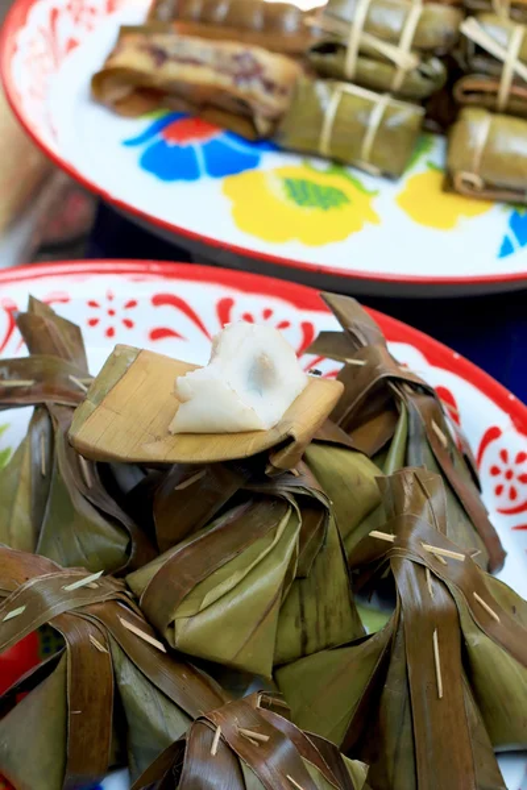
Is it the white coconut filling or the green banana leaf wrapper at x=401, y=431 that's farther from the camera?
green banana leaf wrapper
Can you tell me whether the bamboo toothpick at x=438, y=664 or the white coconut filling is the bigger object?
white coconut filling
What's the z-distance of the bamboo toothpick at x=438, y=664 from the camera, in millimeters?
377
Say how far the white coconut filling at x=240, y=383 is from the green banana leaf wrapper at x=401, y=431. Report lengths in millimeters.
90
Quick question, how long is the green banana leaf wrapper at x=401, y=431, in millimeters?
115
